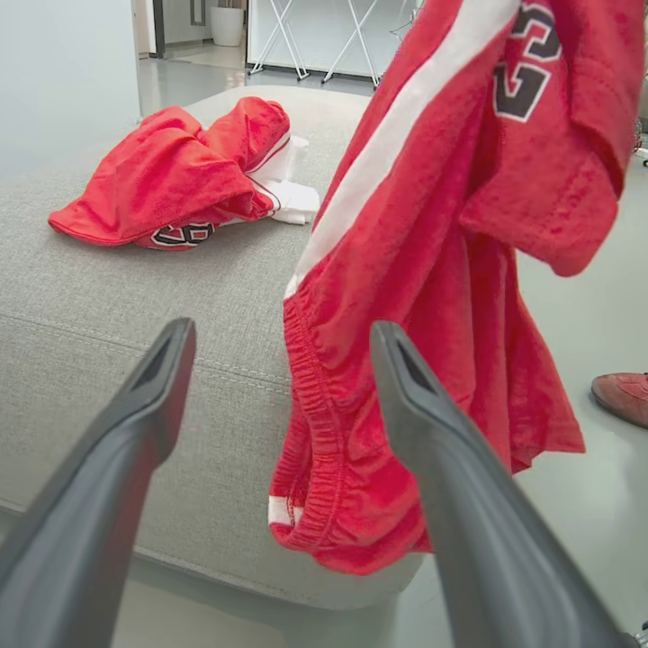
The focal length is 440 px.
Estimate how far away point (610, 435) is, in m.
0.681
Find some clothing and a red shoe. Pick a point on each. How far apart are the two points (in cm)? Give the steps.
Clothing: pixel (185, 178), depth ≈ 31.2 cm
Red shoe: pixel (642, 397), depth ≈ 69.0 cm
Difference across the image ≈ 69.8 cm
Depth difference = 69.0 - 31.2 = 37.8 cm
Total distance = √(difference across the image² + depth difference²) = √(69.8² + 37.8²) = 79.4 cm
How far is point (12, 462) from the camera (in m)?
0.360
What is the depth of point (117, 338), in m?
0.309
